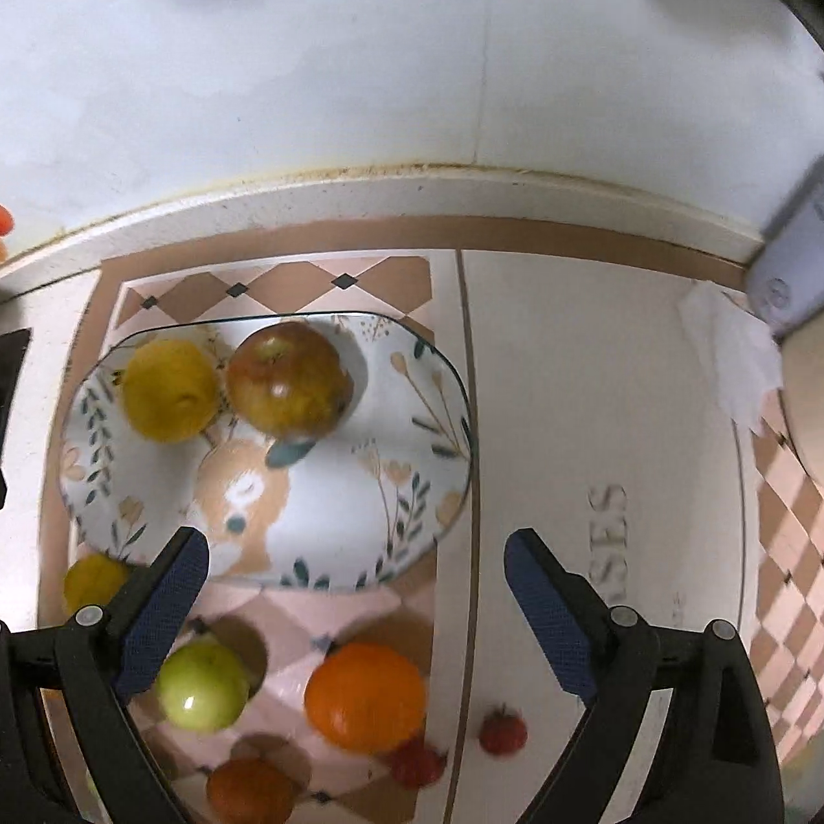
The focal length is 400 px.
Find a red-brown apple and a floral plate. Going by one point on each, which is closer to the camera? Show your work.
Red-brown apple: pixel (291, 379), depth ≈ 18.6 cm
Floral plate: pixel (410, 430), depth ≈ 22.6 cm
Compare the depths: 18.6 < 22.6
Closer: red-brown apple
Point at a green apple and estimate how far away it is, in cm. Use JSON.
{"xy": [202, 685], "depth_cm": 16.5}
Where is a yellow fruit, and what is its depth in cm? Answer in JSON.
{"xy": [171, 391], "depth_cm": 19.7}
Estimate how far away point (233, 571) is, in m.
0.199
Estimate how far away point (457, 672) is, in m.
0.192
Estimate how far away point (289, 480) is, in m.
0.229
